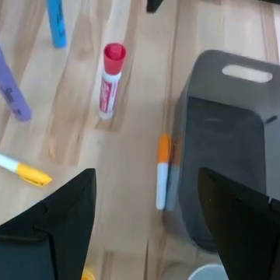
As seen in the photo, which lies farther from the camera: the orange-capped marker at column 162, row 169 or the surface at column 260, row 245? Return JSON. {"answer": "orange-capped marker at column 162, row 169"}
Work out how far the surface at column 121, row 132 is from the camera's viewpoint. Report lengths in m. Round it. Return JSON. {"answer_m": 0.30}
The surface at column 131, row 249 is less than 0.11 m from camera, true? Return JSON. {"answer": false}
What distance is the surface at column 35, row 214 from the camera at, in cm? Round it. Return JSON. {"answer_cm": 7}
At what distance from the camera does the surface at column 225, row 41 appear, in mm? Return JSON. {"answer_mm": 385}
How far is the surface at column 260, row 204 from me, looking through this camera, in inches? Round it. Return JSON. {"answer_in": 3}
